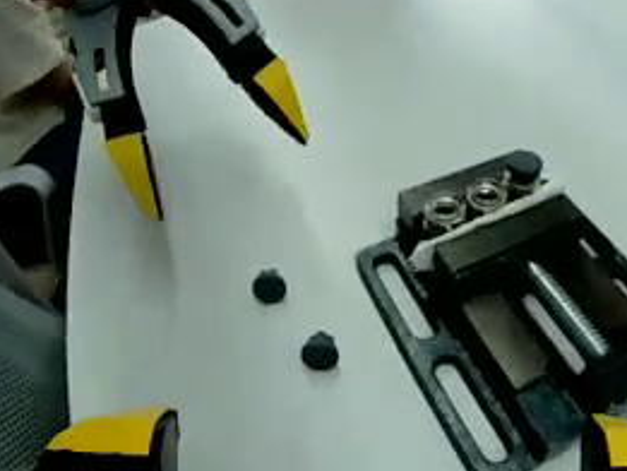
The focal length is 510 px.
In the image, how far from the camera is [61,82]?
836 mm

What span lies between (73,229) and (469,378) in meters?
0.296

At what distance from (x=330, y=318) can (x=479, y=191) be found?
0.344ft

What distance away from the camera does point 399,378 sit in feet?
0.803

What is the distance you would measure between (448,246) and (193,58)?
15.79 inches

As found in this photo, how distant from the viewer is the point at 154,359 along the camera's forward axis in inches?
10.79

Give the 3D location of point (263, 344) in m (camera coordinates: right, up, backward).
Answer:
(-0.028, -0.059, -0.271)

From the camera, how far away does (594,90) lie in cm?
37.8

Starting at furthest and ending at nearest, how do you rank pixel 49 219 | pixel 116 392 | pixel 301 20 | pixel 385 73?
pixel 49 219
pixel 301 20
pixel 385 73
pixel 116 392

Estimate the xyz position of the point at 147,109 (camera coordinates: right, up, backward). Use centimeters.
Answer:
(-16.2, 11.7, -46.3)

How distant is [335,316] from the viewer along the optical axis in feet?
0.907

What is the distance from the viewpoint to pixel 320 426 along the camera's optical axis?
0.234m

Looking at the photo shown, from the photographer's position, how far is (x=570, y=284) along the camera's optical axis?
0.228 meters

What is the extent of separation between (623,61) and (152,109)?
18.12 inches

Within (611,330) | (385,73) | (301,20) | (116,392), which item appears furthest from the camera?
(301,20)

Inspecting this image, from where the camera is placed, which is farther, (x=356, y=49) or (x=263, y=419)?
(x=356, y=49)

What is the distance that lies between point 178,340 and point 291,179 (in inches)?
5.58

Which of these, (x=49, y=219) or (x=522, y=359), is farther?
(x=49, y=219)

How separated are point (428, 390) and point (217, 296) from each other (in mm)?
135

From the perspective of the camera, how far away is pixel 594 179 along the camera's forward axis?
1.018 feet

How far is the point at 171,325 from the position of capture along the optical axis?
0.948 ft

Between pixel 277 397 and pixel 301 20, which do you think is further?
pixel 301 20

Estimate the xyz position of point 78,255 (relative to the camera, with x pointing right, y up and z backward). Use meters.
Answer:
(-0.170, -0.018, -0.341)
